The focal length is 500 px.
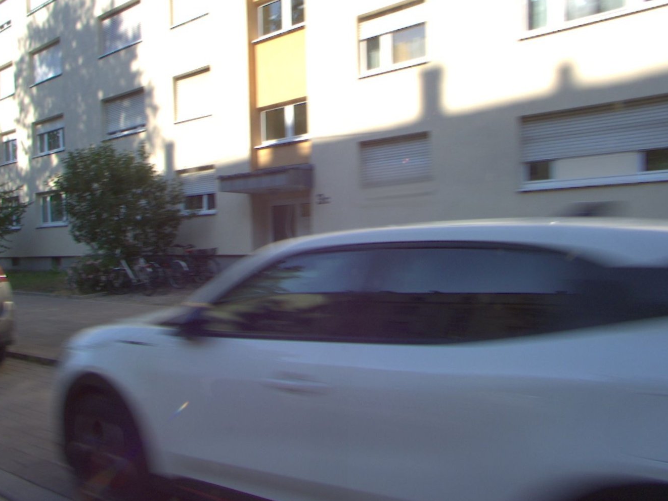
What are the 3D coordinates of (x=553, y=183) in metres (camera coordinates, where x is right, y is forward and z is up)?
(4.11, 9.62, 1.22)

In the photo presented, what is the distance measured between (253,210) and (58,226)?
1013cm

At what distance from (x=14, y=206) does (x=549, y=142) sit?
21.5 metres

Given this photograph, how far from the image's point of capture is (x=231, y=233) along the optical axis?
45.4 ft

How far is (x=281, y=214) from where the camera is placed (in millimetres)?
14531

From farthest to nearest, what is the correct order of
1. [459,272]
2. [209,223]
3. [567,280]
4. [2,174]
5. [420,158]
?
[2,174] > [209,223] > [420,158] > [459,272] > [567,280]

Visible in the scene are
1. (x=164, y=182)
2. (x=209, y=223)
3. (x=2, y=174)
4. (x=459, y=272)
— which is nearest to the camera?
(x=459, y=272)

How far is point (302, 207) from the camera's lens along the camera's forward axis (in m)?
13.4

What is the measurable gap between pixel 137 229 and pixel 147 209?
0.63 metres

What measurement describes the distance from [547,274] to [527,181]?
868 centimetres

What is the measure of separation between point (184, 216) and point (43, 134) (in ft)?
34.0

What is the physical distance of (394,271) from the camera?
1925mm

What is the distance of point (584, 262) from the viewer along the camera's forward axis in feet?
5.35

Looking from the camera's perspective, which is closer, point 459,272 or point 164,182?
point 459,272

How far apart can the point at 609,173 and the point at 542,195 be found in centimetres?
127

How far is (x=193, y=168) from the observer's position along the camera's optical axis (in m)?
14.7

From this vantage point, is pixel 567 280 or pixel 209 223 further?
pixel 209 223

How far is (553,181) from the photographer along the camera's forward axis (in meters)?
9.64

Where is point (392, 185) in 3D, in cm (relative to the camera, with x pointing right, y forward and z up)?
(130, 1141, 142)

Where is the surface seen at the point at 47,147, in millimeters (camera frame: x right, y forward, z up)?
(-11671, 19475, 4030)

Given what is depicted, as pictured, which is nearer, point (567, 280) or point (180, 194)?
point (567, 280)

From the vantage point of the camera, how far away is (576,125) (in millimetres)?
9359

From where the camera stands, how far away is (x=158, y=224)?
1332 cm
